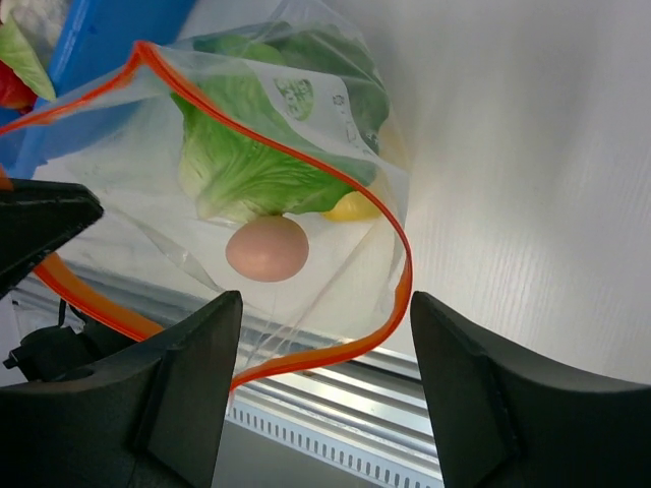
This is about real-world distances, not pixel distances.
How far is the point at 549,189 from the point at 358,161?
0.573ft

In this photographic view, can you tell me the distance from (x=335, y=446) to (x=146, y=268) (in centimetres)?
32.7

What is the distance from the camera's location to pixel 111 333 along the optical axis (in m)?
0.52

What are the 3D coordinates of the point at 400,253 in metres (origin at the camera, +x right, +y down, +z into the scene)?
(0.064, 0.005, 0.361)

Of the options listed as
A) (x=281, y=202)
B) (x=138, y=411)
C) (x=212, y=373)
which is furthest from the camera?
(x=281, y=202)

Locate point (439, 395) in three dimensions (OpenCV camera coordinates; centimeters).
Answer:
(3.1, 4.2, 11.2)

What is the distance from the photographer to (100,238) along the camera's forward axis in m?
0.55

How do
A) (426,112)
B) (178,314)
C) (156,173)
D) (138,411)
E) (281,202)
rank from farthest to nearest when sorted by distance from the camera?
(178,314)
(156,173)
(426,112)
(281,202)
(138,411)

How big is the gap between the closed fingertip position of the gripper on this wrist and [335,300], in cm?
26.0

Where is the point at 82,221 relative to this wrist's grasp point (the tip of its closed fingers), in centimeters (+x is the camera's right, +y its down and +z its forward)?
(-10.5, -3.1, 2.2)

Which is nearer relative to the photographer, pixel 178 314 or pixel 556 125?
pixel 556 125

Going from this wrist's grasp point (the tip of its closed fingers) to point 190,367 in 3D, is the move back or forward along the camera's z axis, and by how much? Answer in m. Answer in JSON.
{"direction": "back", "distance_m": 0.053}

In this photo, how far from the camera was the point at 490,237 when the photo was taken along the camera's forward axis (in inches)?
12.75

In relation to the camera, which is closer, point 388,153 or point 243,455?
point 388,153

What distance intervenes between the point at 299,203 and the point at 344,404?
280 mm

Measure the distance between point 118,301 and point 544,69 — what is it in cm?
57.5

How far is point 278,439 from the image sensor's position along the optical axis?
50.0cm

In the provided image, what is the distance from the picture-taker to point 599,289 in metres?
0.30

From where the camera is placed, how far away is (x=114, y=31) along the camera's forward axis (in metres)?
0.32

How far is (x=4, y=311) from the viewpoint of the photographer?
706mm

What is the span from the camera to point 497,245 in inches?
12.73

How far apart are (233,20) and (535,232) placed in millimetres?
330

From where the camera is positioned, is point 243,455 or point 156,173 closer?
point 156,173

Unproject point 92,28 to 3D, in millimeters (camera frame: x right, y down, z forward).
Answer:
(-182, -168, 301)

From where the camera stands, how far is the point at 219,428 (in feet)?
0.40

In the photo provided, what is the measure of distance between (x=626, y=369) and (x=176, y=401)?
0.35 m

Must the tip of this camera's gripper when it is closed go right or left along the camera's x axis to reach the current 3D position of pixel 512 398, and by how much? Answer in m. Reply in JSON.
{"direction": "right", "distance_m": 0.034}
